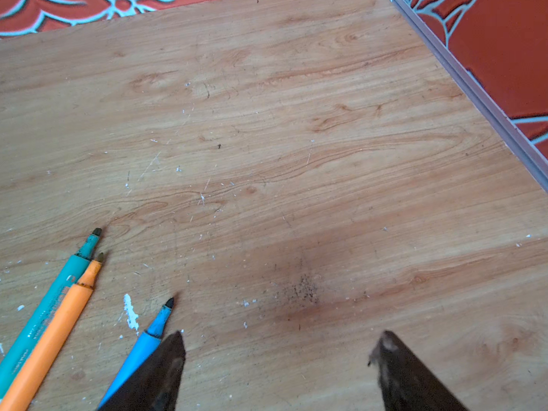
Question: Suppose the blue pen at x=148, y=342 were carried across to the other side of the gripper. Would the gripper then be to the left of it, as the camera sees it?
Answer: yes

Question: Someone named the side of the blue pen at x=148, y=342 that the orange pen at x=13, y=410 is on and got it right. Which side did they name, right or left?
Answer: left

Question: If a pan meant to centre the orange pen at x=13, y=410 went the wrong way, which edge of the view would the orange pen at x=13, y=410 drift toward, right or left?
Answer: left

